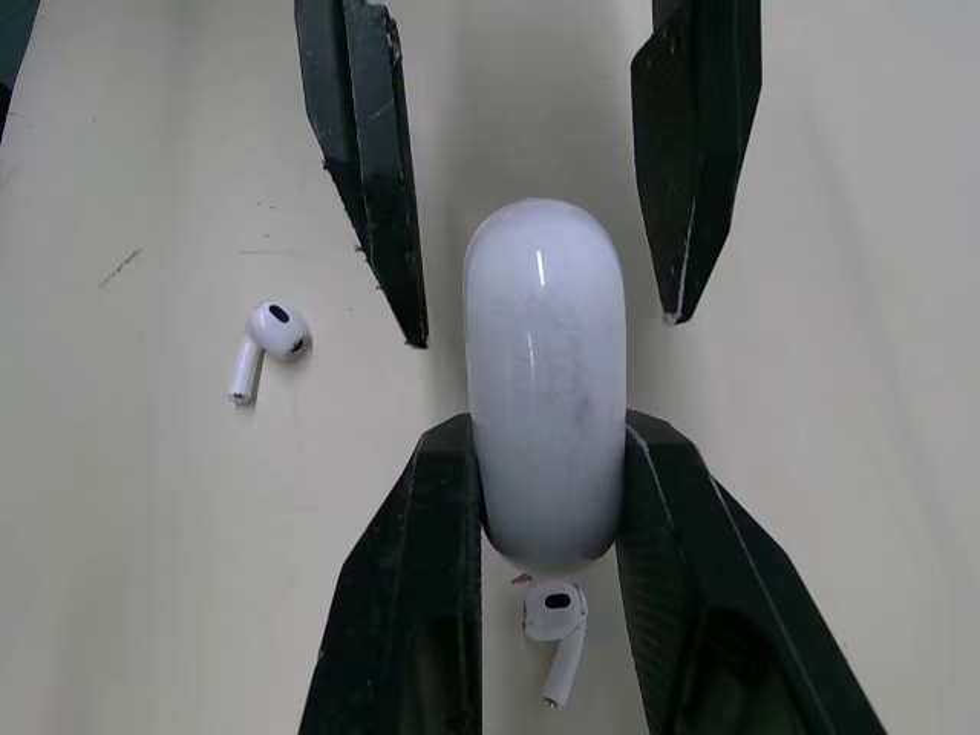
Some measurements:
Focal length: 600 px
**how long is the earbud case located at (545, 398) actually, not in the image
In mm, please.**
roughly 52 mm

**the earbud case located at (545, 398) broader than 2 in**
no

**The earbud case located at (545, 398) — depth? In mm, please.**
roughly 75 mm

